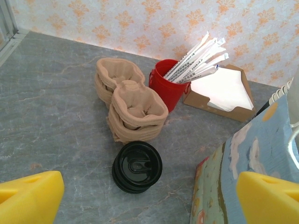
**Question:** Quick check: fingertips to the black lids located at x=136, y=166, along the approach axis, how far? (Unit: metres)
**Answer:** 0.21 metres.

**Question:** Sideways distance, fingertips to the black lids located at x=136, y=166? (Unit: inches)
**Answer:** 1 inch to the left.

